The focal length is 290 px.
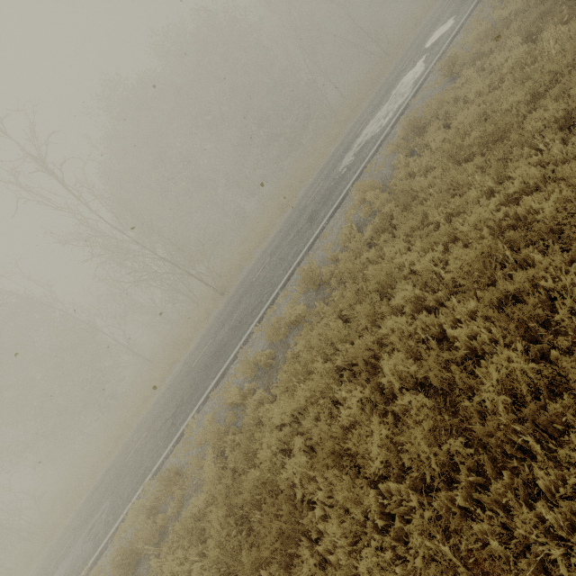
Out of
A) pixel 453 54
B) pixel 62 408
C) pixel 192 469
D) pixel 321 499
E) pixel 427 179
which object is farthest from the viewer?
pixel 62 408

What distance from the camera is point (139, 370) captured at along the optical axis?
28438mm

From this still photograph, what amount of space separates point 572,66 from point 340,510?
8681 mm

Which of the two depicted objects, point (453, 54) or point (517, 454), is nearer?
point (517, 454)

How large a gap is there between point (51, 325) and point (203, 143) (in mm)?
22847

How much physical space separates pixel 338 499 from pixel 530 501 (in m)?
2.02

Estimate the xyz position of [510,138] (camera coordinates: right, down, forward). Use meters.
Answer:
(4.05, -2.73, 5.24)

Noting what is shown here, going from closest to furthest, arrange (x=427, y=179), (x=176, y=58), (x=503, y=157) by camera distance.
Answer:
(x=503, y=157)
(x=427, y=179)
(x=176, y=58)

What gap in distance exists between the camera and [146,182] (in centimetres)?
3052

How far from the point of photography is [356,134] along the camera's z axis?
621 inches

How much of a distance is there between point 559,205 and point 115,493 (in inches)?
623

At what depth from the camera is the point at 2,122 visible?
1409 cm

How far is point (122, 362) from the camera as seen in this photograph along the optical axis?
30.3 m

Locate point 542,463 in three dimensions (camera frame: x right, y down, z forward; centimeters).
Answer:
(237, 164, 268)

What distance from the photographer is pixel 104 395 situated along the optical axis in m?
26.3

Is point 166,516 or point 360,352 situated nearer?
point 360,352

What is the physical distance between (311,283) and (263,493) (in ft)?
17.4

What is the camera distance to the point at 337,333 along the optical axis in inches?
233

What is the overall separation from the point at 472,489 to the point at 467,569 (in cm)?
68

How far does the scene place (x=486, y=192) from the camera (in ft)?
17.8

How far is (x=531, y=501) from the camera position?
8.18 feet

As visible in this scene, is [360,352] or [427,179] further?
[427,179]
